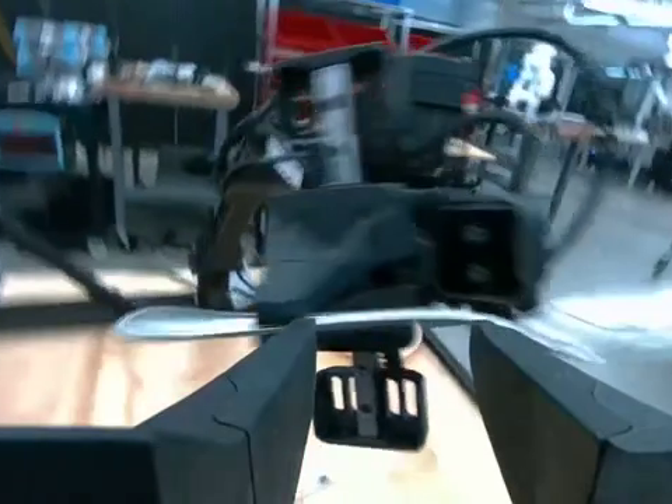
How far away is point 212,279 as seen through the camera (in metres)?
0.802

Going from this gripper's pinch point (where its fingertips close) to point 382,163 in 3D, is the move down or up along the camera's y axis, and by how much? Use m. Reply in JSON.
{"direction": "up", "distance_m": 0.057}

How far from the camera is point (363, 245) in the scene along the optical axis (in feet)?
0.595

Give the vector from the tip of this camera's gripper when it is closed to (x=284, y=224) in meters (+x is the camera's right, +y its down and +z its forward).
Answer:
(-0.035, -0.030, 0.079)

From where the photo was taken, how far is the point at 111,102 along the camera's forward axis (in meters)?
2.513

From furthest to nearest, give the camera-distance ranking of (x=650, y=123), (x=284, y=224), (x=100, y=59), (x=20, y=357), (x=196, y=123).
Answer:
(x=650, y=123) → (x=196, y=123) → (x=100, y=59) → (x=20, y=357) → (x=284, y=224)

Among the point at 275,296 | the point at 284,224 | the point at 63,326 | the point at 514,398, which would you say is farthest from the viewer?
the point at 63,326

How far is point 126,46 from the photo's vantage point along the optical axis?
3.163m

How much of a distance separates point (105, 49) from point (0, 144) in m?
0.959

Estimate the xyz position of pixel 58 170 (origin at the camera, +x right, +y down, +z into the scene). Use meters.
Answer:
(-1.496, -0.440, 2.473)

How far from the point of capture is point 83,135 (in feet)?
8.244

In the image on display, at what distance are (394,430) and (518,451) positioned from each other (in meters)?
0.143

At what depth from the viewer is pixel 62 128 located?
2.437m

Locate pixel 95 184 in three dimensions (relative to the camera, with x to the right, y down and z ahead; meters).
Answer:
(-1.388, -0.392, 2.655)

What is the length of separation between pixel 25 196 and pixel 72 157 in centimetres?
31.3

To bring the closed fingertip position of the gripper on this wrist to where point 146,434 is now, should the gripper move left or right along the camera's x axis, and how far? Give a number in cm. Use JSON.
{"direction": "left", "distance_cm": 2.9}

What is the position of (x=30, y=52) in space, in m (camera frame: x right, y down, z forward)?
(-1.548, -1.010, 2.328)

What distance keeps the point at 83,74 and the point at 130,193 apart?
0.694 meters

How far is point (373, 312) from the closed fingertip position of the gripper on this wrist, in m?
0.076

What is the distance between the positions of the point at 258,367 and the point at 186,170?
3.296m

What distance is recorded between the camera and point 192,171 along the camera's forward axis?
3.165m

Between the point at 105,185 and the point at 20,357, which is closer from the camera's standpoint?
the point at 20,357

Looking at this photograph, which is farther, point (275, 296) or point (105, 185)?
point (105, 185)

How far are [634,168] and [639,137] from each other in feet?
1.128

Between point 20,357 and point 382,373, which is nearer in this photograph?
point 382,373

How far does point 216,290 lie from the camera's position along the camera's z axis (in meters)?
0.814

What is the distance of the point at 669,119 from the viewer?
165.79 inches
